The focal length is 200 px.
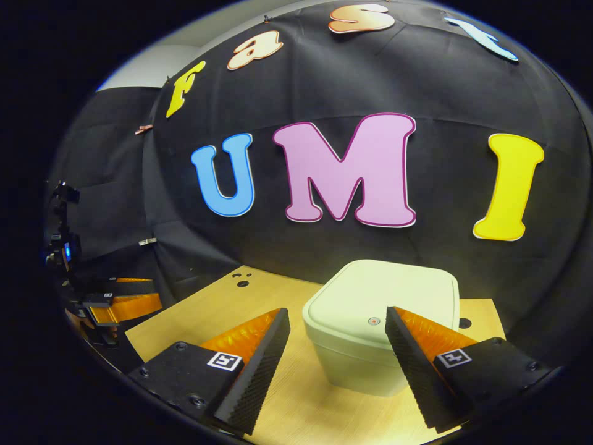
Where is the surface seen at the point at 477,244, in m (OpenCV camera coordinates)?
(0.428, 0.058, 0.325)

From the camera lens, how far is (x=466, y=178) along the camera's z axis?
288 mm

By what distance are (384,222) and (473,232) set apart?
22.9 centimetres

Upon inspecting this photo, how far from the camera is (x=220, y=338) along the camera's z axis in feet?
0.303

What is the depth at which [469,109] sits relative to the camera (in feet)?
0.711

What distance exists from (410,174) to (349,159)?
0.457 ft

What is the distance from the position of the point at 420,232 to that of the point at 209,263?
0.955 m

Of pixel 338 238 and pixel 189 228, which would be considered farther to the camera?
pixel 189 228

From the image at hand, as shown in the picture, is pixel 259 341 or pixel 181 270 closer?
pixel 259 341

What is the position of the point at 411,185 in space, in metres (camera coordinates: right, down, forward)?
(0.241, -0.094, 0.363)

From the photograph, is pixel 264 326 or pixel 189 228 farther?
pixel 189 228

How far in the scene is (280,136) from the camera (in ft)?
1.567

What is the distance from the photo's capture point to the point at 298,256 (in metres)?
0.665

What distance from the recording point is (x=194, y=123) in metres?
0.596

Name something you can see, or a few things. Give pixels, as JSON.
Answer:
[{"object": "small round button", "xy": [372, 321]}]

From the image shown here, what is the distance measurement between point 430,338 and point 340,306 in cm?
17.2

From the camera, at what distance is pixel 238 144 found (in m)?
0.551

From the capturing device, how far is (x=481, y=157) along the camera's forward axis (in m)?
0.248
